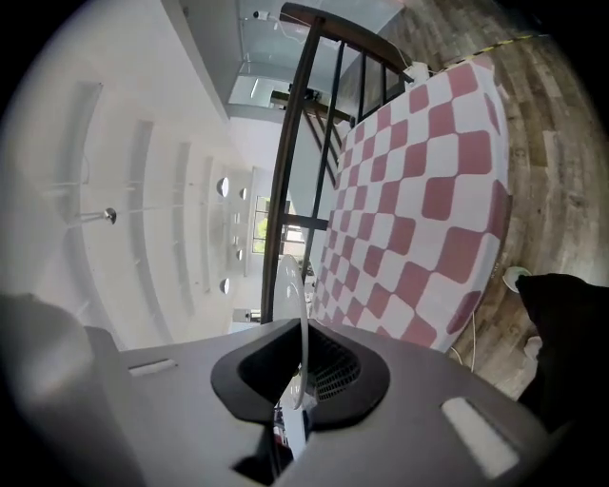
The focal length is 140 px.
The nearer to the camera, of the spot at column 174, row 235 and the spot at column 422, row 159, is the spot at column 422, row 159.
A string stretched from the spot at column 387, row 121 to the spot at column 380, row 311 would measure 1.8 ft.
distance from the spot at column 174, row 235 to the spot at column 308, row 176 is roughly 12.5 ft
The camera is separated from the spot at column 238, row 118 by 7.7 ft.
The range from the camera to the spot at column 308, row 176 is 6.8 ft.
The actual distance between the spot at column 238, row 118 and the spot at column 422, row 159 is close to 12.3 ft.
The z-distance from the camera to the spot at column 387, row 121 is 1.0 ft.
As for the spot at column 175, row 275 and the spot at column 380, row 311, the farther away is the spot at column 175, row 275.
